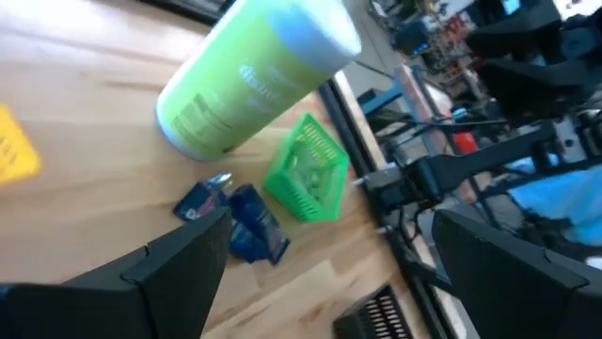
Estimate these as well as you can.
> Tell me whether the point at x=137, y=204 is closer to the camera than the point at x=150, y=105.
yep
> How far into the scene is the point at x=64, y=271, counting from the camera in centimeters? Reply in plain English.
The point at x=64, y=271 is at a depth of 23.0 cm.
> Tell me which of the point at x=549, y=104 and the point at x=407, y=97 is more distant from the lens. Reply in plain English.
Looking at the point at x=549, y=104 and the point at x=407, y=97, the one further back is the point at x=407, y=97.
> Please report the distance between the lens and the point at x=382, y=121. (in centimeters) Reply in plain English.
Seen from the camera, the point at x=382, y=121 lies at a depth of 237.2 cm.
> does the point at x=332, y=215 exceed 20 cm in distance from the camera
yep
